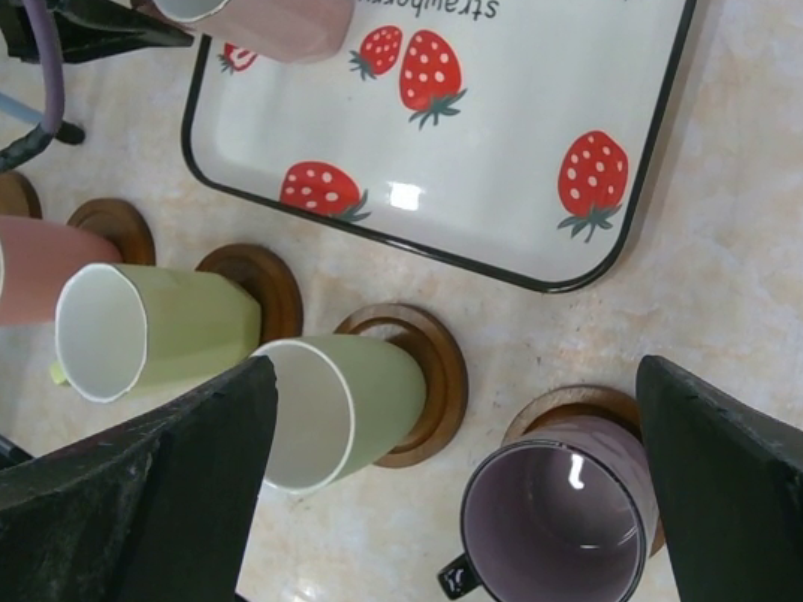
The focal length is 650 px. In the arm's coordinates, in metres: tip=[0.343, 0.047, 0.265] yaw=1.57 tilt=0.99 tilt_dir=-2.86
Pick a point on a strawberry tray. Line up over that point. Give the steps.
Strawberry tray: pixel (452, 142)
Going straight down, the gripper lands at: (627, 340)
Error right in the image ≈ -0.111 m
Error up in the image ≈ 0.128 m
Image right, in the arm's axes = (cos(yaw), sin(yaw)) = (cos(1.57), sin(1.57)) = (0.001, 1.000)
Image up, in the arm's axes = (-sin(yaw), cos(yaw)) = (-1.000, 0.001)
Move = error right * image right + error up * image up = -0.111 * (0.001, 1.000) + 0.128 * (-1.000, 0.001) = (-0.128, -0.111) m
New position = tip + move = (0.343, 0.047) + (-0.128, -0.111) = (0.215, -0.064) m
Distance to move = sqrt((-0.128)^2 + (-0.111)^2) = 0.169 m
Lined up before the move (within 0.02 m)? 0.169 >= 0.02, so no
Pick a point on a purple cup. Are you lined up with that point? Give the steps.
Purple cup: pixel (558, 514)
Going straight down, the gripper lands at: (627, 340)
Error right in the image ≈ -0.040 m
Error up in the image ≈ -0.103 m
Image right, in the arm's axes = (cos(yaw), sin(yaw)) = (cos(1.57), sin(1.57)) = (0.001, 1.000)
Image up, in the arm's axes = (-sin(yaw), cos(yaw)) = (-1.000, 0.001)
Move = error right * image right + error up * image up = -0.040 * (0.001, 1.000) + (-0.103) * (-1.000, 0.001) = (0.103, -0.040) m
New position = tip + move = (0.343, 0.047) + (0.103, -0.040) = (0.446, 0.007) m
Distance to move = sqrt(0.103^2 + (-0.040)^2) = 0.110 m
Lined up (within 0.02 m)? 0.110 >= 0.02, so no
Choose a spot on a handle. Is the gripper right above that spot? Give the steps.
Handle: pixel (456, 578)
Going straight down, the gripper lands at: (627, 340)
Error right in the image ≈ -0.077 m
Error up in the image ≈ -0.122 m
Image right, in the arm's axes = (cos(yaw), sin(yaw)) = (cos(1.57), sin(1.57)) = (0.001, 1.000)
Image up, in the arm's axes = (-sin(yaw), cos(yaw)) = (-1.000, 0.001)
Move = error right * image right + error up * image up = -0.077 * (0.001, 1.000) + (-0.122) * (-1.000, 0.001) = (0.122, -0.077) m
New position = tip + move = (0.343, 0.047) + (0.122, -0.077) = (0.465, -0.030) m
Distance to move = sqrt(0.122^2 + (-0.077)^2) = 0.144 m
Lined up (within 0.02 m)? 0.144 >= 0.02, so no
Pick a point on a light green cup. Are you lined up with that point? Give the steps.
Light green cup: pixel (157, 327)
Going straight down, the gripper lands at: (627, 340)
Error right in the image ≈ -0.252 m
Error up in the image ≈ 0.006 m
Image right, in the arm's axes = (cos(yaw), sin(yaw)) = (cos(1.57), sin(1.57)) = (0.001, 1.000)
Image up, in the arm's axes = (-sin(yaw), cos(yaw)) = (-1.000, 0.001)
Move = error right * image right + error up * image up = -0.252 * (0.001, 1.000) + 0.006 * (-1.000, 0.001) = (-0.006, -0.252) m
New position = tip + move = (0.343, 0.047) + (-0.006, -0.252) = (0.337, -0.205) m
Distance to move = sqrt((-0.006)^2 + (-0.252)^2) = 0.252 m
Lined up (within 0.02 m)? 0.252 >= 0.02, so no
